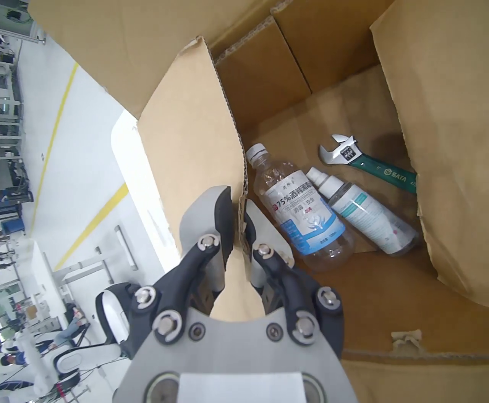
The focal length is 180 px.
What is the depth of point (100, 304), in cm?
157.8
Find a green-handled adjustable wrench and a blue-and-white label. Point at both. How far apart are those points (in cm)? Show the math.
Green-handled adjustable wrench: at (347, 153), depth ≈ 23.3 cm
Blue-and-white label: at (298, 207), depth ≈ 21.4 cm
Gap across the image ≈ 10.0 cm
Depth gap = 23.3 - 21.4 = 1.9 cm
Distance = √(gap across the image² + depth gap²) = √(10.0² + 1.9²) = 10.2 cm
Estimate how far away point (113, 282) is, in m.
2.04
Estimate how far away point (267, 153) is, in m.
0.25
